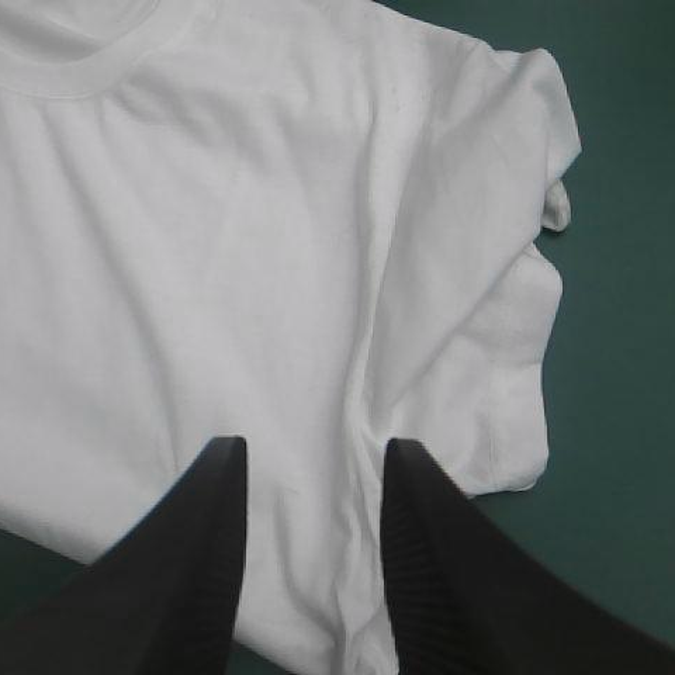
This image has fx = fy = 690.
Taking min over x of the image's centre point and the T-shirt seen at (165, 225), which would be picked, the object or the centre? the object
If the left half of the photo were blacked out, could you still see the part of the T-shirt seen at (165, 225)? no
